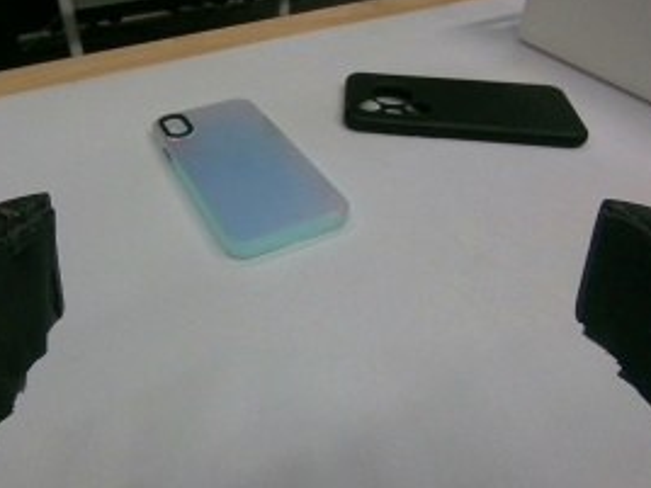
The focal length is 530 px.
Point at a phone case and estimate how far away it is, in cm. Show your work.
Pixel: (397, 105)
Edges: (347, 100), (577, 117)
Size in pixels = sqrt((577 - 347)^2 + (117 - 100)^2) = 231 px
Physical size: about 16.0 cm
Distance from the camera = focal length * physical size / size in pixels = 530 * 16.0 / 231 = 36.7 cm
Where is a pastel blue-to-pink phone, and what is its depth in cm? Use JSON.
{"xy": [270, 202], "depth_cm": 29.1}
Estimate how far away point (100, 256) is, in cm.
27.1
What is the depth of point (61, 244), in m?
0.277
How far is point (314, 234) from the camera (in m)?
0.283
